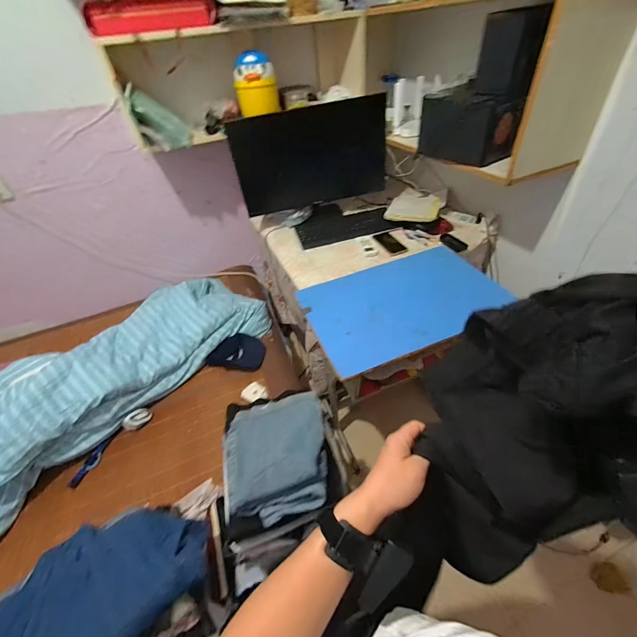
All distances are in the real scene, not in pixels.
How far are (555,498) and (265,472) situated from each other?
459 millimetres

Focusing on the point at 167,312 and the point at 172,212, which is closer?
the point at 167,312

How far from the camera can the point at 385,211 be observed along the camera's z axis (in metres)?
1.429

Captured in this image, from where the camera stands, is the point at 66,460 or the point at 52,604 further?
the point at 66,460

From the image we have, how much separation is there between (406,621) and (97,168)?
177.8cm

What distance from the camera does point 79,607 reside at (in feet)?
1.687

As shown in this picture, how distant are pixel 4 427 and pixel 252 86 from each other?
1381mm

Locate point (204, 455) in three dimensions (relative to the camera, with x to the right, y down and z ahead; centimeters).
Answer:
(-38.8, 46.7, 108.8)

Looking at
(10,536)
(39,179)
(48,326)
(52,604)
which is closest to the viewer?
(52,604)

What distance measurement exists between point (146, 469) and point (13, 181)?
1.283 m

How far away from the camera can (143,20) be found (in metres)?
0.978

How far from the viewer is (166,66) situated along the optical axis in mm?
1092

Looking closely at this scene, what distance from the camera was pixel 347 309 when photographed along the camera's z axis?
3.342ft

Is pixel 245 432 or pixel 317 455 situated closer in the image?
pixel 317 455

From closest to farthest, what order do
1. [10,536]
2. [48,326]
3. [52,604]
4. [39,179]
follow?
[52,604], [10,536], [39,179], [48,326]

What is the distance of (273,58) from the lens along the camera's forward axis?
4.611ft

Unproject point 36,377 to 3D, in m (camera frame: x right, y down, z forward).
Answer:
(-0.911, 0.192, 1.034)

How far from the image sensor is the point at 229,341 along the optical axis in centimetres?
138.0

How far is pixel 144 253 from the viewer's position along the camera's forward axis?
1787 mm

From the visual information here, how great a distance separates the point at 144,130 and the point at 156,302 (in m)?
0.661

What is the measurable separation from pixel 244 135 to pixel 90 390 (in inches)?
42.19

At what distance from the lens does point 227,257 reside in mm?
1932

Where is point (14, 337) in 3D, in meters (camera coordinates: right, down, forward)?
(-1.637, 0.101, 1.722)
